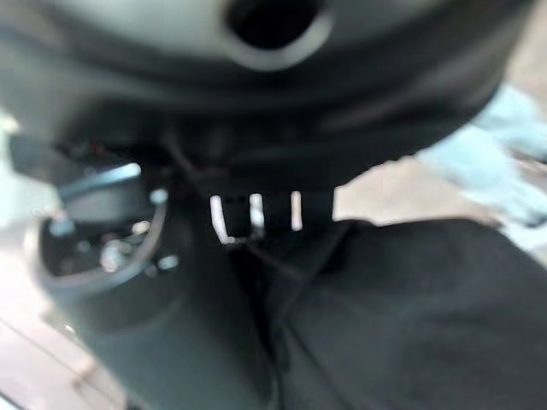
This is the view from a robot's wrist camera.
1. Checking: how far is the spot at <308, 372> from my camera right now? Answer in mm. Roughly is fine. Say it as you would aloud.
seventy-two millimetres
2. Is the distance from the camera to the spot at <272, 323> smaller than the distance from the camera to the spot at <264, 199>?
yep
3. What distance separates the spot at <308, 372> from the spot at <272, 323>? Answer in mm. Roughly is fine. Say it as you would aloud.
seventeen millimetres
4. Estimate how far from the lens the spot at <355, 247> is. Answer in mm. Roughly is fine. Say it as you would aloud.
ninety-one millimetres
5. Tell me how far it is between the spot at <264, 199> and the spot at <477, 302>. Answer in mm. Roughly is fine. Say it as you would aloud.
seventy-eight millimetres
